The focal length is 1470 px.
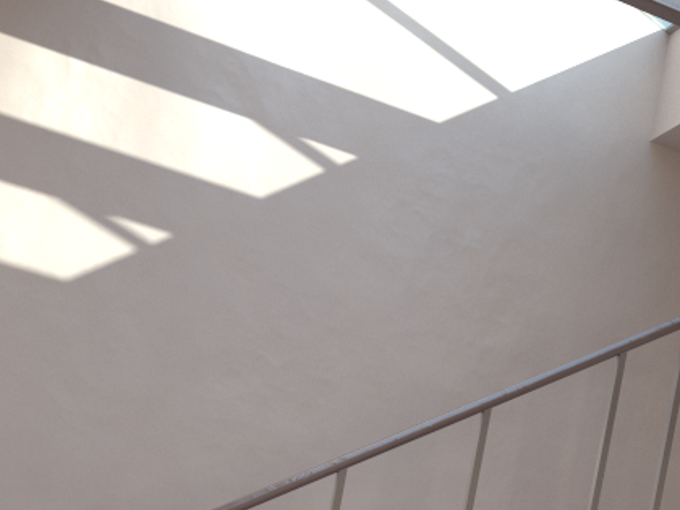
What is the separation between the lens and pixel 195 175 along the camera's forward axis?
6.56 metres

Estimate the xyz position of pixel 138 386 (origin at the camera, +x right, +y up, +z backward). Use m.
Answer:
(-0.83, -0.52, -6.27)

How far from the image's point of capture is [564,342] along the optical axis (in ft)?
22.9

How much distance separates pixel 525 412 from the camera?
6.83 meters

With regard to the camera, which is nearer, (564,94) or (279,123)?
(279,123)

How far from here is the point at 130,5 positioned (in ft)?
21.7

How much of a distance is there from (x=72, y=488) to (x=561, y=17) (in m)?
3.10

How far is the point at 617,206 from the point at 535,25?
86 centimetres

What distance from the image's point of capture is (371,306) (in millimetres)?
6690

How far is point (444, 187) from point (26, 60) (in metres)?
1.81

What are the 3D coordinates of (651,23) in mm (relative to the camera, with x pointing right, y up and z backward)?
(1445, 1014, -7462)

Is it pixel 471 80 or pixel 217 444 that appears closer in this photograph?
pixel 217 444

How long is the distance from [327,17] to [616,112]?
1412 millimetres

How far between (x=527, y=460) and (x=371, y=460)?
2.50 feet

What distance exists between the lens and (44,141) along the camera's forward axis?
638 centimetres

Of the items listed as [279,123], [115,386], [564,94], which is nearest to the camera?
[115,386]

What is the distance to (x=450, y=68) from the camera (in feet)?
23.2

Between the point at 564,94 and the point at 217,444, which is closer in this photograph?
the point at 217,444

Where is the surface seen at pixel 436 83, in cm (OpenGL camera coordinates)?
(43, 71, -702)

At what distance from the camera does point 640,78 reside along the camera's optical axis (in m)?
7.38

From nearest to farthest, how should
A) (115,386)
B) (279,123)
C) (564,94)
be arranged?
1. (115,386)
2. (279,123)
3. (564,94)

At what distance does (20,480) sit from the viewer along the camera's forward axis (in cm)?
602

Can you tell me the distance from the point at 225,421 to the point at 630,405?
6.45ft
